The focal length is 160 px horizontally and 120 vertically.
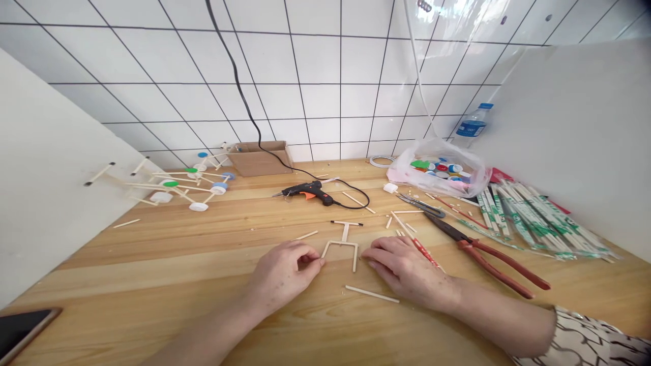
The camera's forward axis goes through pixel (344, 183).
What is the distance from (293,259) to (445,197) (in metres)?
0.39

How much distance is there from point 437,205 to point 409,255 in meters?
0.22

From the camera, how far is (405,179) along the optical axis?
430 millimetres

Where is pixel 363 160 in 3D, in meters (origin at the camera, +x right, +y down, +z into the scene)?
(0.069, -0.108, 0.572)

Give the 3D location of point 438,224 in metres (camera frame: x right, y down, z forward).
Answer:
(0.193, 0.111, 0.324)

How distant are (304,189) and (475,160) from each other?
16.94 inches

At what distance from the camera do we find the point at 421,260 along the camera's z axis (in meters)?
0.22

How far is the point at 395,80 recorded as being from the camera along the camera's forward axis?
0.40 m

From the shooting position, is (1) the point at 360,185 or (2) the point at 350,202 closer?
(2) the point at 350,202

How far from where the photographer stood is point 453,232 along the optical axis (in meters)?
0.31

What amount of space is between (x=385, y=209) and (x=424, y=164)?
0.824 ft

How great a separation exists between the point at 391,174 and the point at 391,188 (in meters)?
0.07

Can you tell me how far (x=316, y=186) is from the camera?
0.41 metres

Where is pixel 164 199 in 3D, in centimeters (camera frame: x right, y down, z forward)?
(-43.1, 5.2, 38.2)

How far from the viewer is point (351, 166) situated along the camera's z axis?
536mm

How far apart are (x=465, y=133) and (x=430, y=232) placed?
1.431ft

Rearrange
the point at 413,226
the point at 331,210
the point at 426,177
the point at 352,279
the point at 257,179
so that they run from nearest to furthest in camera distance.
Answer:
the point at 352,279
the point at 413,226
the point at 331,210
the point at 426,177
the point at 257,179

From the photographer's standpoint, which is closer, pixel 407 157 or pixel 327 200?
pixel 327 200

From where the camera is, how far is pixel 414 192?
0.42 m

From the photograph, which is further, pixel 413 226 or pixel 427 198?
pixel 427 198

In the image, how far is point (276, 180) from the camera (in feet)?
1.57

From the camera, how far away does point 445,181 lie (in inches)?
15.75

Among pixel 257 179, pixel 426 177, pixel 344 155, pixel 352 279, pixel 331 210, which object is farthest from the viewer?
pixel 344 155
